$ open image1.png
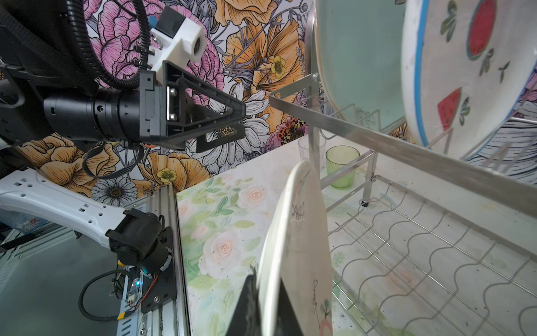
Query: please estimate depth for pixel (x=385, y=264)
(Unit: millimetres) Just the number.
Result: 365
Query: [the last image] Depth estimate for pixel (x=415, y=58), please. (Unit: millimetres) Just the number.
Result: 98
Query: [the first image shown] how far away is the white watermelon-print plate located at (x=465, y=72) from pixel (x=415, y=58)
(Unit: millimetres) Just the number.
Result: 96
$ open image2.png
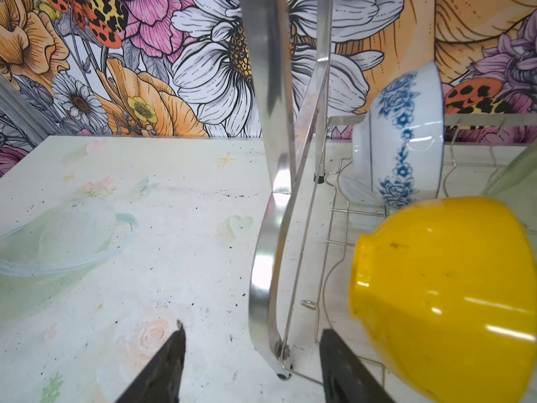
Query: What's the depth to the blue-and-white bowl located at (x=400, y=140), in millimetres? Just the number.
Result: 171
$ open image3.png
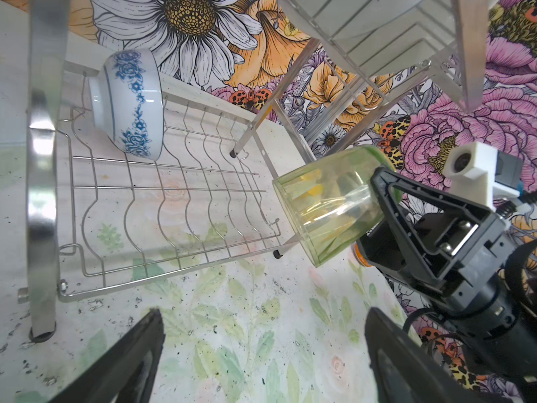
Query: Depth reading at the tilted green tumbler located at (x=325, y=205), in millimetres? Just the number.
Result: 185
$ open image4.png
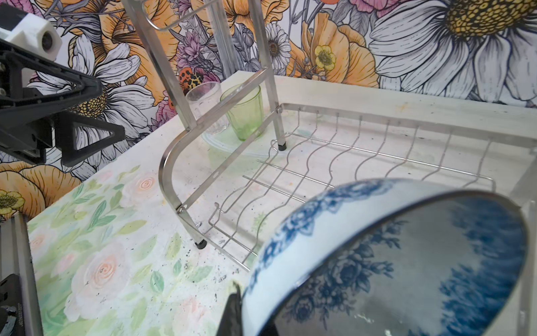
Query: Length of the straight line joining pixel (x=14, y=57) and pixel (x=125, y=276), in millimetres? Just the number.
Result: 283
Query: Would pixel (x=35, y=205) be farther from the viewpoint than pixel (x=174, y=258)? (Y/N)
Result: Y
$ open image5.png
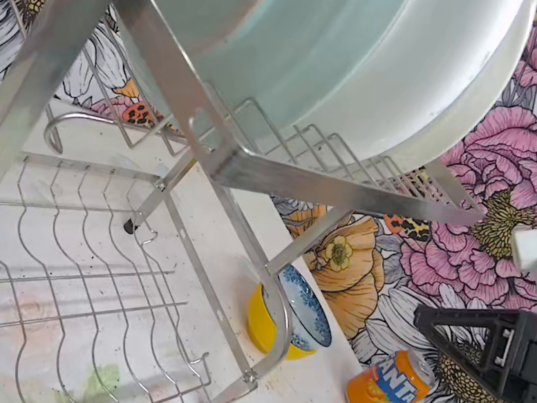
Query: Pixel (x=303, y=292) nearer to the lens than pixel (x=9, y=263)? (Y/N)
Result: N
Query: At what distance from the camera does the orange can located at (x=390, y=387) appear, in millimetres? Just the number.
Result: 668
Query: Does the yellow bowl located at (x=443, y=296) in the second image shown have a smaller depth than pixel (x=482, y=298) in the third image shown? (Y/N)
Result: Y
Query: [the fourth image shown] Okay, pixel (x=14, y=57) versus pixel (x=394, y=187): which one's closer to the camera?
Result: pixel (x=394, y=187)
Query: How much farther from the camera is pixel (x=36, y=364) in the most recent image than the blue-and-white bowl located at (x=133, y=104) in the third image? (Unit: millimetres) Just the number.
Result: 169
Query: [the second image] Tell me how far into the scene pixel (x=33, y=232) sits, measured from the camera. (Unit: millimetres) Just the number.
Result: 349
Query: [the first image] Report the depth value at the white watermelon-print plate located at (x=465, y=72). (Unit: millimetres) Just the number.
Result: 149
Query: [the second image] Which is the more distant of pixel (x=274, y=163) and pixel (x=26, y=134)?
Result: pixel (x=26, y=134)
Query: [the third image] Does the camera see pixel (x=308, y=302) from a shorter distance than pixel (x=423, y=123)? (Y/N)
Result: Y
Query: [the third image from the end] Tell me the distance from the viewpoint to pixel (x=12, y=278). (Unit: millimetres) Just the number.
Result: 195
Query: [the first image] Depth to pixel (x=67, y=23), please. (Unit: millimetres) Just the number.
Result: 165
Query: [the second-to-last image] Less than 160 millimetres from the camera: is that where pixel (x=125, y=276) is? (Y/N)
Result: N
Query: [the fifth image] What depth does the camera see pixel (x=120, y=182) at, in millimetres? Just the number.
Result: 632
